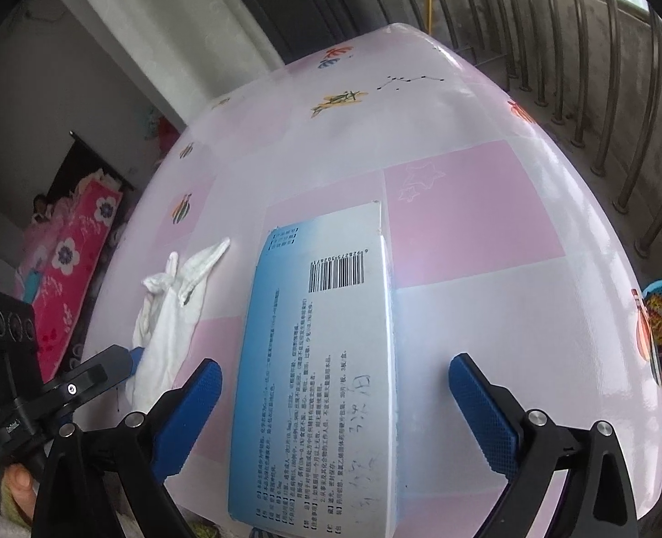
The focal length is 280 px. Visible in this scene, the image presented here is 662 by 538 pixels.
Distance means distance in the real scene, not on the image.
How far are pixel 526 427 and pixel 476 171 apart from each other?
0.545 ft

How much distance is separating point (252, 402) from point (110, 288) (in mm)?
383

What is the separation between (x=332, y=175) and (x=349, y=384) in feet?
0.592

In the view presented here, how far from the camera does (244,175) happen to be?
299 mm

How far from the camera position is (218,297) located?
0.698 feet

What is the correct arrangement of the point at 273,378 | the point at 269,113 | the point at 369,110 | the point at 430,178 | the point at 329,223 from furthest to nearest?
the point at 269,113 > the point at 369,110 > the point at 430,178 > the point at 329,223 > the point at 273,378

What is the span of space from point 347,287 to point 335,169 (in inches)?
5.77

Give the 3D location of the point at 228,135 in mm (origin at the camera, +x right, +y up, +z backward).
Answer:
(-166, 218, -403)

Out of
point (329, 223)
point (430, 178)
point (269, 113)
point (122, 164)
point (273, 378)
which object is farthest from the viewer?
point (122, 164)

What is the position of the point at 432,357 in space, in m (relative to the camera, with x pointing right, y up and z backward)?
(0.049, -0.042, -0.125)

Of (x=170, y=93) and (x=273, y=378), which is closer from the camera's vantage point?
(x=273, y=378)

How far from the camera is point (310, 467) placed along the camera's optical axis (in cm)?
8.4

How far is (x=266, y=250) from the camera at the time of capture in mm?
154

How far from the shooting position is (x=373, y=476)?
0.076 m

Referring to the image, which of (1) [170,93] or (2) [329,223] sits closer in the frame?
(2) [329,223]

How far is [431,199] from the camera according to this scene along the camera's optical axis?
175 millimetres

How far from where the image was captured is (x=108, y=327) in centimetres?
28.9

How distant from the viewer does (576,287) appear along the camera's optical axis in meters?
0.106

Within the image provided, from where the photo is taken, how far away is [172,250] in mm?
292

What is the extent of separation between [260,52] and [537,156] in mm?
838

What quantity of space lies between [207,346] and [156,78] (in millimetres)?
829

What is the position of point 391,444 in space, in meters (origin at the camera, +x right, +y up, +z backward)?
(0.020, -0.059, -0.080)

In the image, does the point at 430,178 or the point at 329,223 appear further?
the point at 430,178
